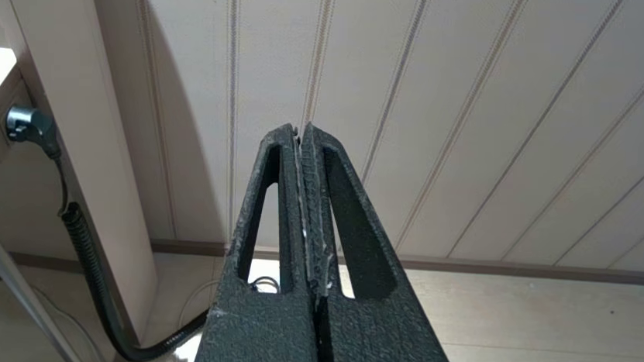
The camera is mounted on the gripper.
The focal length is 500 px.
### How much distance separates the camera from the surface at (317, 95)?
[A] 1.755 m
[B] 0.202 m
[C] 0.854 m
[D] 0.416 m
C

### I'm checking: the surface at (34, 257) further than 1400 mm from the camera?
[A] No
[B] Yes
A

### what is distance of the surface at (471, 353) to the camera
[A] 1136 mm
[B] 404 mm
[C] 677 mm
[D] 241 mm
A

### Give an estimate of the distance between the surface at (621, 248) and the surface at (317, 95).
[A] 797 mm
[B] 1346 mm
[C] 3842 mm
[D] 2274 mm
A

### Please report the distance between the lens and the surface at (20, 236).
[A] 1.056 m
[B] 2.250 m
A

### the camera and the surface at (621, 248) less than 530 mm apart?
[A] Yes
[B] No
B

